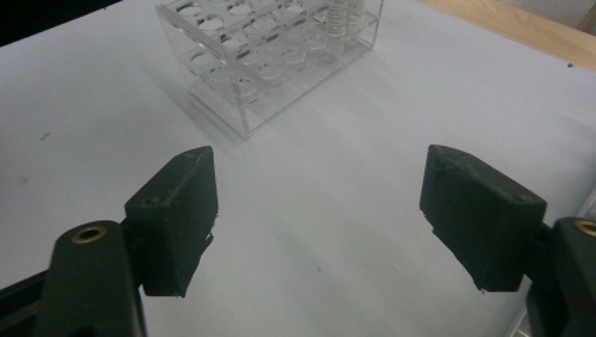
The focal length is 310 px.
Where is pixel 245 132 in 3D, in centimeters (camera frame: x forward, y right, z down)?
(22.3, -3.8, -2.6)

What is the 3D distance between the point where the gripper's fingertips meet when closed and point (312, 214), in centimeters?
8.5

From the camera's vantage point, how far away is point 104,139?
0.763 feet

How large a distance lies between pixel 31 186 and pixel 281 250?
7.14 inches

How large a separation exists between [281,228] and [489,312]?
0.398ft

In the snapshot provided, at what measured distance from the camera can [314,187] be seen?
20.5cm

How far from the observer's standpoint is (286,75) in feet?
0.735

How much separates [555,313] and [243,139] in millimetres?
198

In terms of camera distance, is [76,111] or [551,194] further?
[76,111]

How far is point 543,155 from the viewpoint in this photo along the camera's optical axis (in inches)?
8.38

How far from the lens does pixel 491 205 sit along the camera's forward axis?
0.075 meters

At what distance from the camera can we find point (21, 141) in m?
0.233

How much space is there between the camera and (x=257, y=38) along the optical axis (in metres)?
0.183

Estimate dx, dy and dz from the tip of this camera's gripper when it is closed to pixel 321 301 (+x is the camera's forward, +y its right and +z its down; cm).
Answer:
(5.3, 0.4, 6.6)

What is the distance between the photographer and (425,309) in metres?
0.161

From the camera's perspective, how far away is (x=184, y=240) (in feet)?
0.257

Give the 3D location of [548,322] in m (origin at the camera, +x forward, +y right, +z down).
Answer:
(0.063, 0.052, 0.032)

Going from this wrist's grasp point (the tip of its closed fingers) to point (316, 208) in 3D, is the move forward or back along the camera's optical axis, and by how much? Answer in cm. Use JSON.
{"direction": "forward", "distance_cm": 8.4}

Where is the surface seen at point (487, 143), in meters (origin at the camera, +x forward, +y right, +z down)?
(0.220, 0.137, -0.018)

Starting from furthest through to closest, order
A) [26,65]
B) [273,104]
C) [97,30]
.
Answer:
[97,30] → [26,65] → [273,104]

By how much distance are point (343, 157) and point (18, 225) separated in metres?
0.217

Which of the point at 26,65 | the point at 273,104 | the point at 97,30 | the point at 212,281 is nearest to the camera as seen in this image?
the point at 212,281

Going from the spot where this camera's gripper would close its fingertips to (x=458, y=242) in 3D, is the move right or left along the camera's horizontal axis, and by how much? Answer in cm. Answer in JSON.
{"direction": "right", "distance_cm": 3.7}

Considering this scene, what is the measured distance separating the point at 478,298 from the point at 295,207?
0.114 metres

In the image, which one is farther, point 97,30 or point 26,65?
point 97,30

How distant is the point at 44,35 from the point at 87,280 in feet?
1.221

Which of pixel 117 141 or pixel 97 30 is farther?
pixel 97 30
